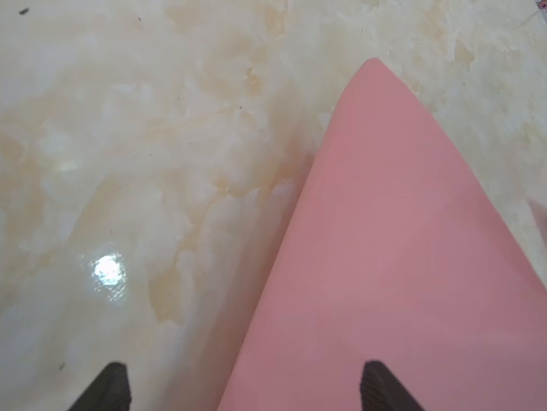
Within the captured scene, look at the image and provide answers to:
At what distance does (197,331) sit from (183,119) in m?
0.087

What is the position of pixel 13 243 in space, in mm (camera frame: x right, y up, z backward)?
(-88, -12, -122)

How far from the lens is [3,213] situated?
0.401 feet

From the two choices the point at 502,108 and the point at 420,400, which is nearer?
the point at 420,400

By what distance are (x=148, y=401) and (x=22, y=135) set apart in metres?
0.102

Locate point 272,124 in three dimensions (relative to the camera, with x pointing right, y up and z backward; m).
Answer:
(-0.001, 0.042, -0.201)

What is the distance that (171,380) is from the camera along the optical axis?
145mm

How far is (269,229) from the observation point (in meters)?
0.185

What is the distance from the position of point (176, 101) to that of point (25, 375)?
114 millimetres

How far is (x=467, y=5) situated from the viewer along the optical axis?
39.6 cm

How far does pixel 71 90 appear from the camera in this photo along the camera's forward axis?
5.64 inches

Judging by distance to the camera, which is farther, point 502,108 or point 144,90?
point 502,108

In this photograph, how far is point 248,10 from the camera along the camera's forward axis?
0.689ft

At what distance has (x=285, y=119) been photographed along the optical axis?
0.207 meters

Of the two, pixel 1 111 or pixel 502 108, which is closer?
pixel 1 111

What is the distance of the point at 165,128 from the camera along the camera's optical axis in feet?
0.538

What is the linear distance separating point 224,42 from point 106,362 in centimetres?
15.1

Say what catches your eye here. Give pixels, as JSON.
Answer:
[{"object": "rounded point", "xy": [373, 82]}]
